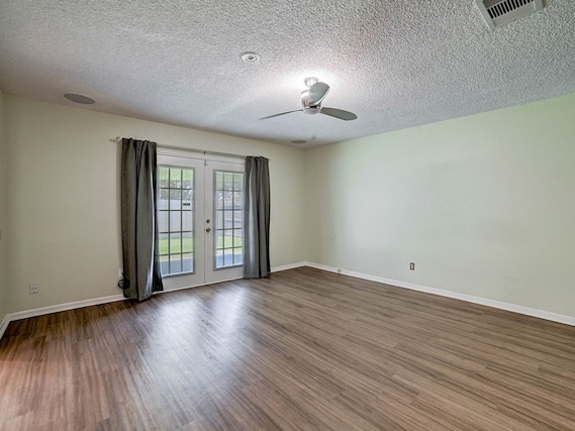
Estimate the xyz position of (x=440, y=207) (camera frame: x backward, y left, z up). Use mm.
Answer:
(-4193, -2332, 126)

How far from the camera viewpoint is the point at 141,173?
4.00 metres

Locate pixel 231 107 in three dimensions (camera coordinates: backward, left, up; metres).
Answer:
(-3.62, 0.71, 1.40)

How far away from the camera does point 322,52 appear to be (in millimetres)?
2316

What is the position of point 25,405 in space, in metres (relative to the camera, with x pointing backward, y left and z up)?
(-1.87, 1.72, -1.25)

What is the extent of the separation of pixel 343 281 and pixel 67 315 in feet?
13.1

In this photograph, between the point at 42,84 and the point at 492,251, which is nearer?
the point at 42,84

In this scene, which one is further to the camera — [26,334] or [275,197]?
[275,197]

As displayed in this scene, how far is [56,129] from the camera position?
140 inches

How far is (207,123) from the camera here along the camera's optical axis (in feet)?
14.2

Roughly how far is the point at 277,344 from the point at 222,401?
2.81ft

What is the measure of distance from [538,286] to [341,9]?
12.5 feet

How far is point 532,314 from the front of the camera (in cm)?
335

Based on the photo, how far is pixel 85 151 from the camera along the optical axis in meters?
3.73

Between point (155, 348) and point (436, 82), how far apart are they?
3805 millimetres

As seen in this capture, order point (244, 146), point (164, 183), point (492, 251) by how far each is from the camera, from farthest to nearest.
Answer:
point (244, 146), point (164, 183), point (492, 251)

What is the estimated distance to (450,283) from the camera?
13.5 feet

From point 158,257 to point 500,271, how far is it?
4787 mm

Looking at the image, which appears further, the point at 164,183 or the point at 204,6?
the point at 164,183

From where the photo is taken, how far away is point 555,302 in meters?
3.21

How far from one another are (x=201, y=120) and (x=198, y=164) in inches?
31.1

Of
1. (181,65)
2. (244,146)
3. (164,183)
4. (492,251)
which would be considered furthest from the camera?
(244,146)

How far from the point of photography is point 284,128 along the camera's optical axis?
4.55 meters
